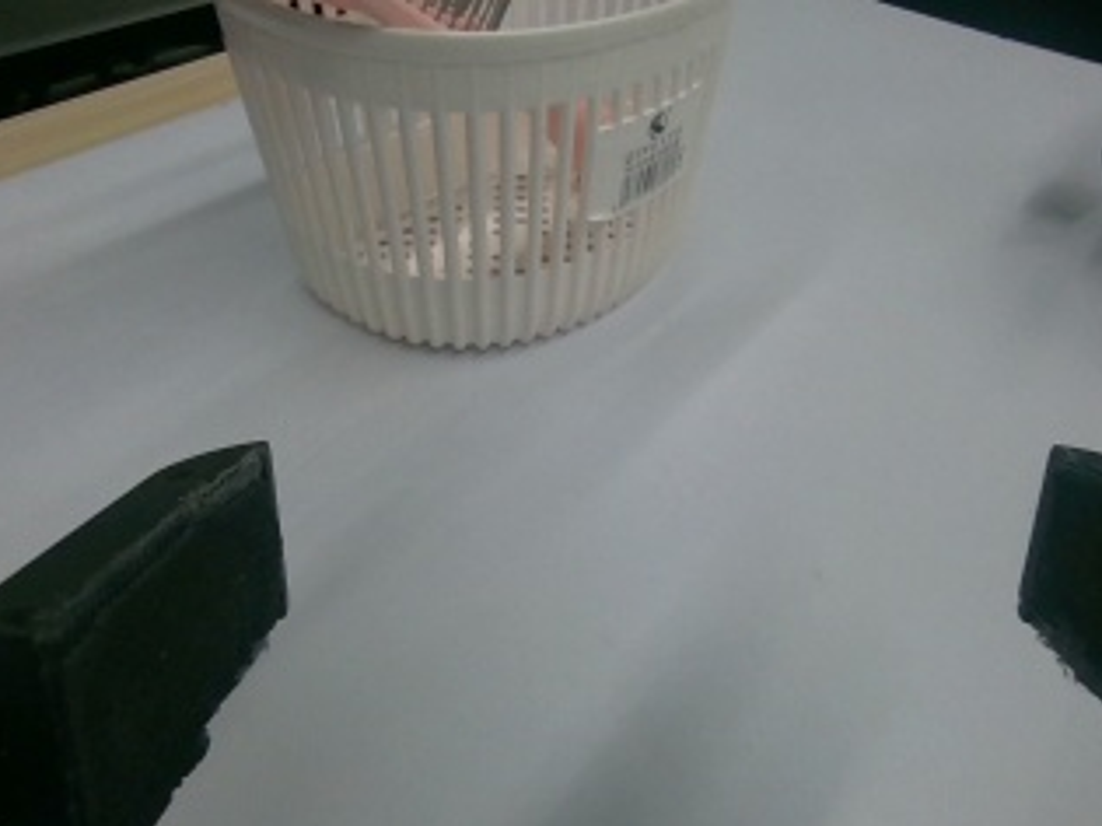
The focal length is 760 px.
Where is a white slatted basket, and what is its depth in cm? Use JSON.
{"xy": [484, 159], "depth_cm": 19.6}
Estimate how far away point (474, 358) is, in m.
0.250
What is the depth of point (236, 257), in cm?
27.7
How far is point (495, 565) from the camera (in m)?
0.198
